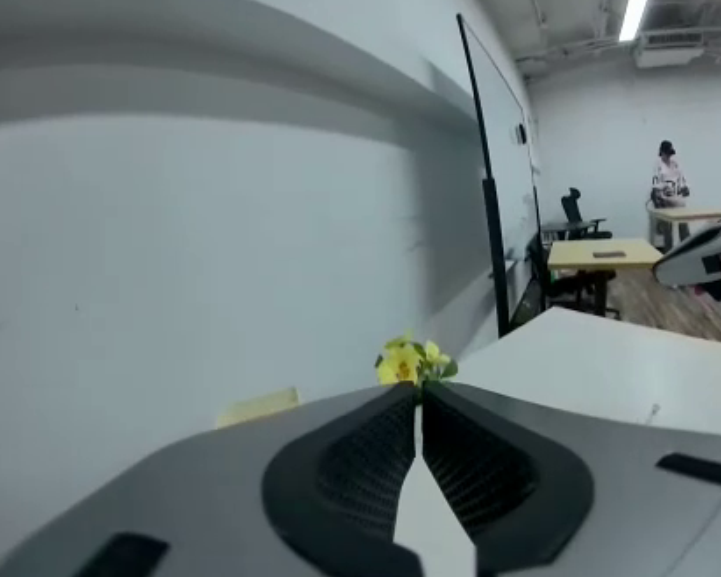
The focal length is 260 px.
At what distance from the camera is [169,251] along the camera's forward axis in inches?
15.87

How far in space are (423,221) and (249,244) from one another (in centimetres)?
66.8

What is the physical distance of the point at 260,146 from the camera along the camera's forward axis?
0.495 meters

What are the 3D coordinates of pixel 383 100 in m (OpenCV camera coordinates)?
(0.055, -0.619, 0.740)

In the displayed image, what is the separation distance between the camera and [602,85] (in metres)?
2.204

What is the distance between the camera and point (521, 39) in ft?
6.612

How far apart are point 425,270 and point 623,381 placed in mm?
743

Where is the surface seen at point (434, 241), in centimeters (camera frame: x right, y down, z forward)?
(29.6, -19.0, 102.4)

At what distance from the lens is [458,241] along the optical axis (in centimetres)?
119.2

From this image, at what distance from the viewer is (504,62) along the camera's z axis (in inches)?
72.01

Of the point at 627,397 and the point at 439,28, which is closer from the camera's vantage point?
the point at 627,397

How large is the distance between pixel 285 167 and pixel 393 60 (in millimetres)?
424

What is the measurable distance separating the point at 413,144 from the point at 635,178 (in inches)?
163.49

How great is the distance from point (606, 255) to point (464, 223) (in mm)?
777

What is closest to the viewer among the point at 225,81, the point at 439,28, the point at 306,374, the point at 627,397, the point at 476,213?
the point at 627,397

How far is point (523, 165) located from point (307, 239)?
1.238m

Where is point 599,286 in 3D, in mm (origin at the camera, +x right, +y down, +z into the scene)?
(1314, 33, 1112)

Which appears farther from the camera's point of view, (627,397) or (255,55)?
(255,55)

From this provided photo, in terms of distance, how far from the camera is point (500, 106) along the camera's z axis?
0.822m

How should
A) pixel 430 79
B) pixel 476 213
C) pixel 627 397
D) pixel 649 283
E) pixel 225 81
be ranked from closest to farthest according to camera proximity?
1. pixel 627 397
2. pixel 225 81
3. pixel 430 79
4. pixel 476 213
5. pixel 649 283

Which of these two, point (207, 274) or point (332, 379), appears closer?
point (207, 274)

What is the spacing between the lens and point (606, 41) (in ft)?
5.298

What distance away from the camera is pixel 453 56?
0.855 m
